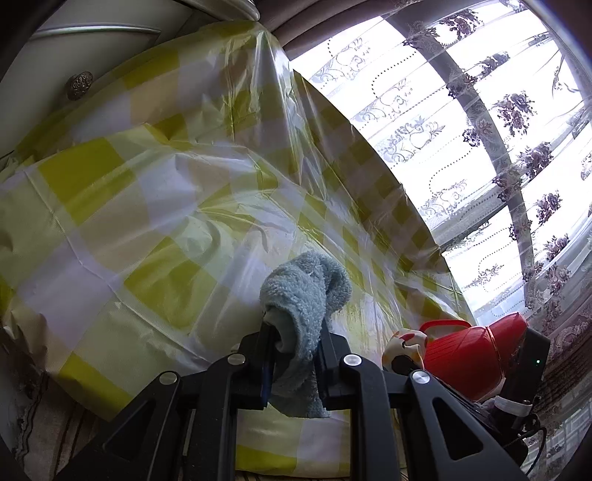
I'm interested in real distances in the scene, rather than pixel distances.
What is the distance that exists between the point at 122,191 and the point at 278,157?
27.3 cm

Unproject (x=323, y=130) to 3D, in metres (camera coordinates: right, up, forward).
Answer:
(0.076, 0.292, 0.474)

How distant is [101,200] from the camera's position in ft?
0.328

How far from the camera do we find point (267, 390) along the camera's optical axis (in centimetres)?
6.8

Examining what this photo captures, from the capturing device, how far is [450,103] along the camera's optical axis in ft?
1.346

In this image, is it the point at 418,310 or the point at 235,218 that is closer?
the point at 235,218

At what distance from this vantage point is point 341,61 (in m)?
0.433

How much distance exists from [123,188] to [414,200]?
2.410ft

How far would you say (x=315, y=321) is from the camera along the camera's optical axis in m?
0.092

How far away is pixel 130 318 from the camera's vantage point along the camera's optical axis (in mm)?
107

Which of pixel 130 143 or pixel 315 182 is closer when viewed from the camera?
pixel 130 143

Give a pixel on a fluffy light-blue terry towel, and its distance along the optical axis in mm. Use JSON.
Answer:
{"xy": [300, 300], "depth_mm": 93}

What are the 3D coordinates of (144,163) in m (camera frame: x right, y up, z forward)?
(-0.108, 0.067, 0.132)

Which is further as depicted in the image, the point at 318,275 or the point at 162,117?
the point at 162,117

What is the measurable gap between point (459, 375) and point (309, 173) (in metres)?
0.442

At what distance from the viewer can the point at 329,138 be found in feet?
1.588

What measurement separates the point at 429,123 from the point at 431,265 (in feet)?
1.478

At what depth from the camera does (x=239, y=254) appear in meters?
0.212
